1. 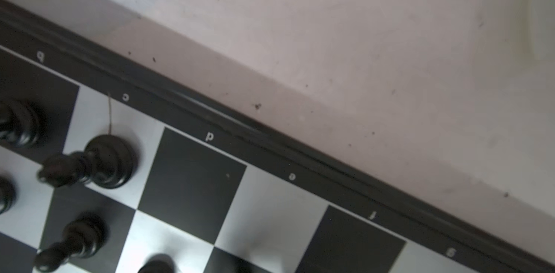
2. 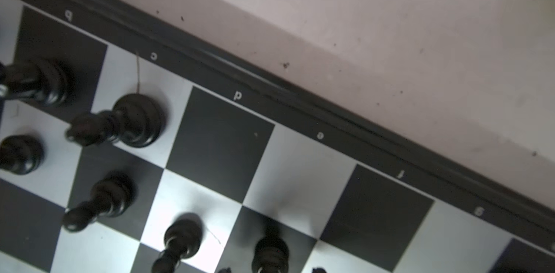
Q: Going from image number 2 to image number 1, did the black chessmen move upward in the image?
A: No.
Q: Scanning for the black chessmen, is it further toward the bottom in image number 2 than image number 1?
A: No.
